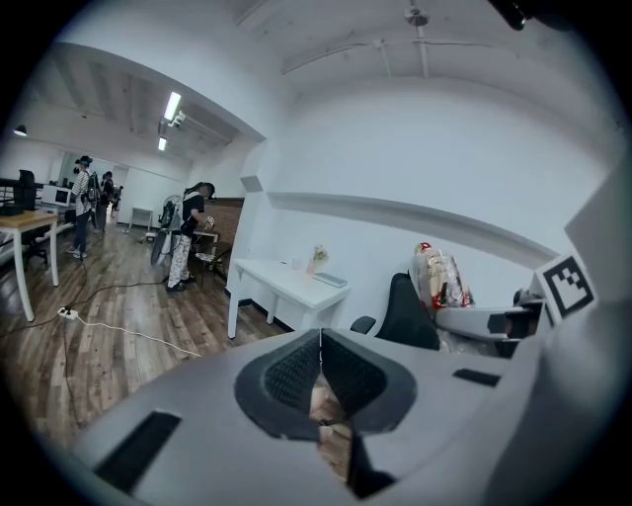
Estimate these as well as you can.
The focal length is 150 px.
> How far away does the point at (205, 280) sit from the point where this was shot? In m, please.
2.129 meters.
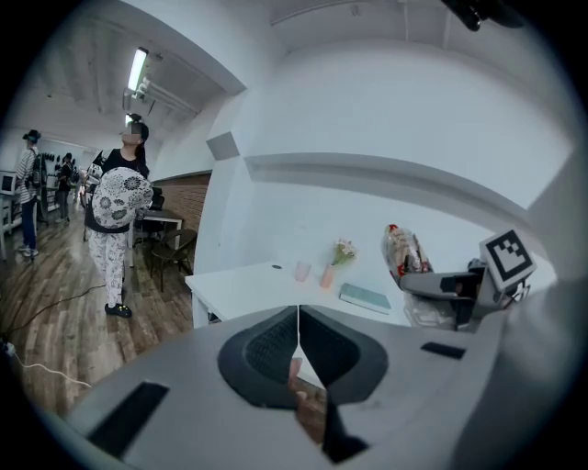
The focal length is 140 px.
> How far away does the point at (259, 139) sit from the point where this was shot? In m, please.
0.928 meters.
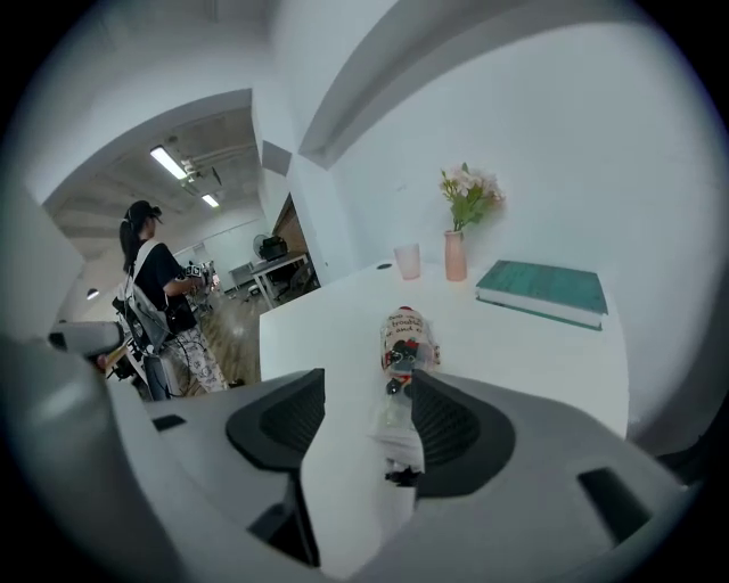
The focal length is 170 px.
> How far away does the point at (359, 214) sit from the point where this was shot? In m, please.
0.885 meters.
